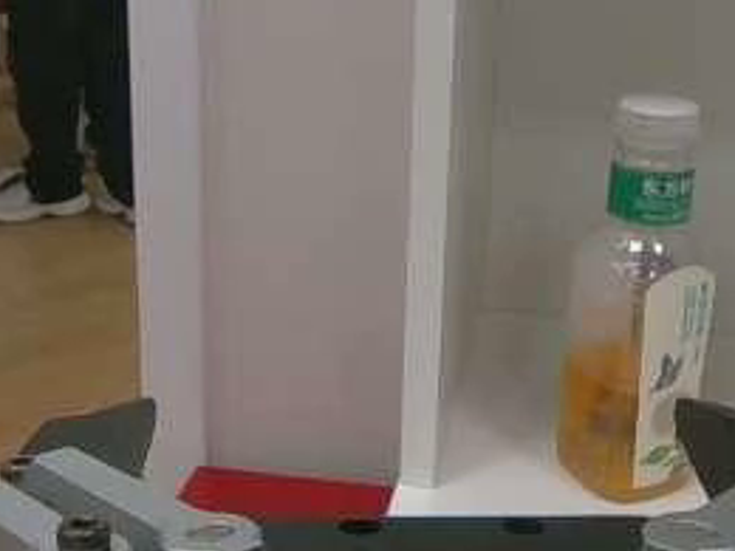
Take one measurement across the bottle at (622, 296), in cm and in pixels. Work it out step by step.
Actual size ≈ 6.7 cm
Opposite edges: (573, 292), (711, 305)
Size in pixels = √((711 - 573)² + (305 - 292)²) = 139 px
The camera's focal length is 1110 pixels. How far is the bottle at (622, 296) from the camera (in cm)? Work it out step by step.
Depth = focal length × actual size / size in pixels = 1110 × 6.7 / 139 = 53.5 cm
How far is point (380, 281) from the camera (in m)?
0.818
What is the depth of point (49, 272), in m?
2.777
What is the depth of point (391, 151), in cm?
78.7
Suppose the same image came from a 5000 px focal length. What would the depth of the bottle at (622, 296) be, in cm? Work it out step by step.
Depth = focal length × actual size / size in pixels = 5000 × 6.7 / 139 = 241.0 cm
